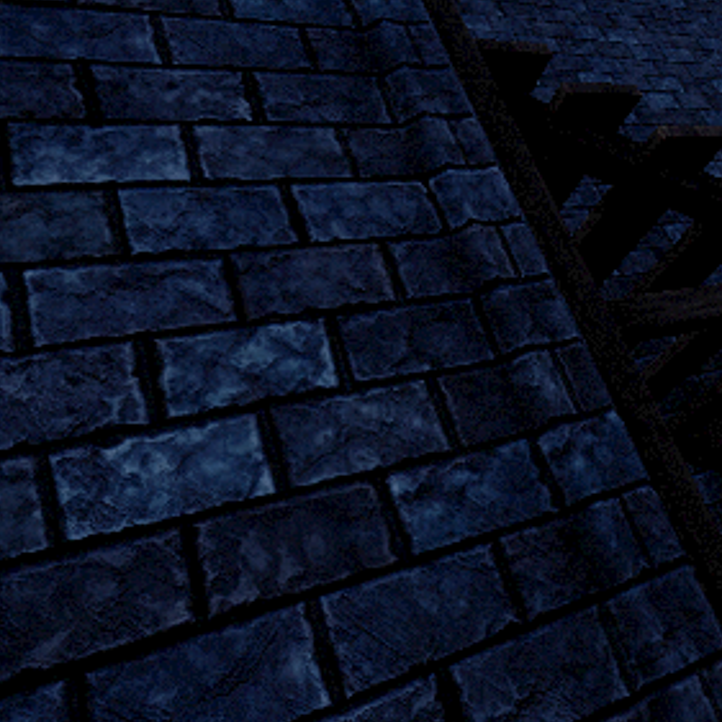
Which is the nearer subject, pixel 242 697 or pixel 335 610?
pixel 242 697

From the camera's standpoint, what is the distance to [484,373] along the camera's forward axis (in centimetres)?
190

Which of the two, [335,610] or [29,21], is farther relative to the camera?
[29,21]

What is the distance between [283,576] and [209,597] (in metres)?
0.13

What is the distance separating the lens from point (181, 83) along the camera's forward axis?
208cm

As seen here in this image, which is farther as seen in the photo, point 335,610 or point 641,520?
point 641,520

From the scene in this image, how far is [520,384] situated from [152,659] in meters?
0.90

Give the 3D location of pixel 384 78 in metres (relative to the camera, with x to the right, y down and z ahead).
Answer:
(0.07, -0.81, 2.30)

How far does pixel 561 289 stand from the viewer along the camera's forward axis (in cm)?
215

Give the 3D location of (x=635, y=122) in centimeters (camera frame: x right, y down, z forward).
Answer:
(211, -184, 590)

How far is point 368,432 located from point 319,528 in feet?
0.72

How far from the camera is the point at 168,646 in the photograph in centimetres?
148

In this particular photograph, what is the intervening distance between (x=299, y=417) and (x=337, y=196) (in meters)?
0.60

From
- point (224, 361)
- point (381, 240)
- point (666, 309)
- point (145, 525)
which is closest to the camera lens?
point (145, 525)

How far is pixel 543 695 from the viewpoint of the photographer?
1.58 m

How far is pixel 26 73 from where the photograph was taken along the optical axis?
1971 mm

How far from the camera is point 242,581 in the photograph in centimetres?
156

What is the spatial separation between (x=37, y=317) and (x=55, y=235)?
0.64 feet

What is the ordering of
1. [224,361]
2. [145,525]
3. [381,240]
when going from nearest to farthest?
[145,525] → [224,361] → [381,240]

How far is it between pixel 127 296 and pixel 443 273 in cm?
70

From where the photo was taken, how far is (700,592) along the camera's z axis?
5.67 ft

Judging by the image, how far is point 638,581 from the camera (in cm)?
169

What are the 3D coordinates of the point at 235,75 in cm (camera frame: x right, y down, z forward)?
(-31, -74, 214)
